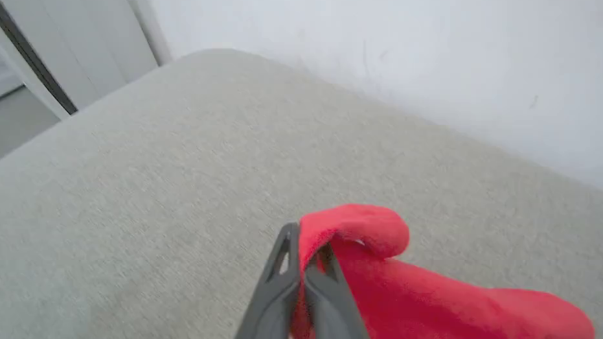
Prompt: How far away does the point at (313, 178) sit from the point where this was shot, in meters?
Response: The point at (313, 178) sits about 0.310 meters away.

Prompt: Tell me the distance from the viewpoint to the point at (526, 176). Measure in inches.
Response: The camera is 11.0 inches from the point at (526, 176).

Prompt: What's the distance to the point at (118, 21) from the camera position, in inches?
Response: 37.5 inches or so.

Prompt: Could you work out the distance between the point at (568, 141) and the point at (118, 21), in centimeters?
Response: 108.7 centimeters

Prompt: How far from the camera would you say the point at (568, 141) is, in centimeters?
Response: Estimated at 42.0 centimeters.

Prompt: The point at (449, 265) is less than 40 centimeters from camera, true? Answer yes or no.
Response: Yes.

